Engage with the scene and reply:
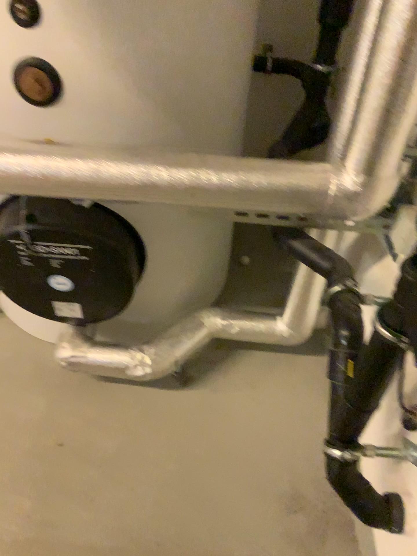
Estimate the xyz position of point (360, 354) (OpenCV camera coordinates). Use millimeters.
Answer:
(271, 145, 822)

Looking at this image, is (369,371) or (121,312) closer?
(369,371)

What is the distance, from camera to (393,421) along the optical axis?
1.01 meters

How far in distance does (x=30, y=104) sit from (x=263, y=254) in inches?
47.6

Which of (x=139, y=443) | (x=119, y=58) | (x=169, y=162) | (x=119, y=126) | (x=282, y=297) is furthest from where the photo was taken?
(x=282, y=297)

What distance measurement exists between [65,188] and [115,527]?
2.81ft

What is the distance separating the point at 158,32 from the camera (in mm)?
987

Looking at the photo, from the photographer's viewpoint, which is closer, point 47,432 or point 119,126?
point 119,126

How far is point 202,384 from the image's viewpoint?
1518mm

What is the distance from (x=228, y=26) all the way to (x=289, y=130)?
48 centimetres

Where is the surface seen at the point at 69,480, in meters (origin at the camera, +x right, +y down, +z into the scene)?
(-0.38, 0.57, 1.26)

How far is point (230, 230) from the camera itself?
1.80 m

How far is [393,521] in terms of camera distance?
896 mm

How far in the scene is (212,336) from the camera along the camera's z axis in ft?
4.99

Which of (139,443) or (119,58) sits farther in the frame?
(139,443)

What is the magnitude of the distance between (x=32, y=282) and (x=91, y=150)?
497mm

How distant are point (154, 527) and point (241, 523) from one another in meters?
0.23

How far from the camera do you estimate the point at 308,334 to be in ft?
5.35

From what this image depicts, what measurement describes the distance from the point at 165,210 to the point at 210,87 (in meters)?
0.36

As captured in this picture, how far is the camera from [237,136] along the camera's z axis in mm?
1336

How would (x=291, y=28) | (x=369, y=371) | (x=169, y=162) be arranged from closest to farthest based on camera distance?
(x=369, y=371) → (x=169, y=162) → (x=291, y=28)

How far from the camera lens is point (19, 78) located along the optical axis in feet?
3.23

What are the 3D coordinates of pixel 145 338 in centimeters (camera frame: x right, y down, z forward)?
(-21, 22, 156)
